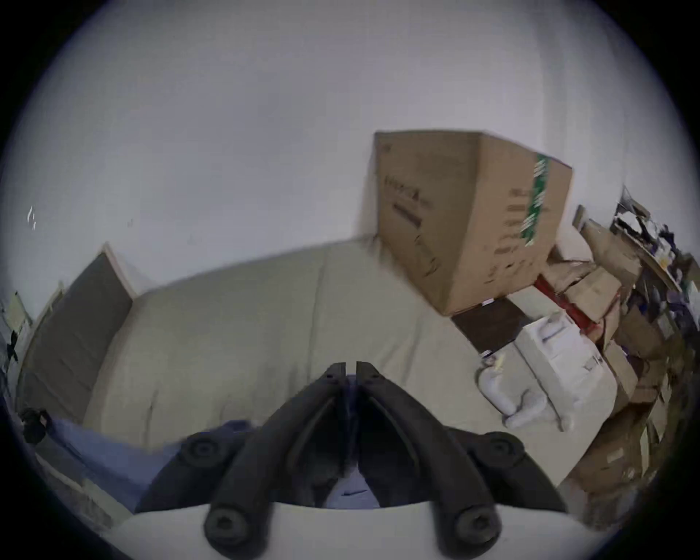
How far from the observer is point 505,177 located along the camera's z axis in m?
0.35

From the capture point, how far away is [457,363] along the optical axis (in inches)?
18.32

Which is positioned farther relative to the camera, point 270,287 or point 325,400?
point 270,287

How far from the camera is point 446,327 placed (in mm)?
569

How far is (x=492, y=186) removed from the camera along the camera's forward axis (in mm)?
360

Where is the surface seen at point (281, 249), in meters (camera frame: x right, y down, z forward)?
(-0.338, -0.152, 0.977)

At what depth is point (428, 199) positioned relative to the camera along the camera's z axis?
1.734 feet

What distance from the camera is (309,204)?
894 mm

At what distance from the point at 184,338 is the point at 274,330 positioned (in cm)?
37.2

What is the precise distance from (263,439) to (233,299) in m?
0.81

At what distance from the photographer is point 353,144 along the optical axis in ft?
2.56

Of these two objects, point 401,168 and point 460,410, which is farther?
point 401,168

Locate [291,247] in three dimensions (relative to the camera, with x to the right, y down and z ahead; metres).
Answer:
(-0.290, -0.163, 0.986)

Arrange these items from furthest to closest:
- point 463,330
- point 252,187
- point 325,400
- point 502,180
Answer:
point 252,187, point 463,330, point 502,180, point 325,400

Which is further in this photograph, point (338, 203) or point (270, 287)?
point (338, 203)

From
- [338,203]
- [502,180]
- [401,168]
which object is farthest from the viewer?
[338,203]

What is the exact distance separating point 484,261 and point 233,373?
75.7 centimetres

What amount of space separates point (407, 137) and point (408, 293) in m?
0.52

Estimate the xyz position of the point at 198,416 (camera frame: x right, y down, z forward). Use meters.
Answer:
(-0.390, 0.351, 0.363)

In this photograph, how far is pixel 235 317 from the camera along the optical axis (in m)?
0.65

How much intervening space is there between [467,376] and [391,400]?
495 mm

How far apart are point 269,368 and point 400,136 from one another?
2.691 feet

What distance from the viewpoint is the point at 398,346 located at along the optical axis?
53.1 cm
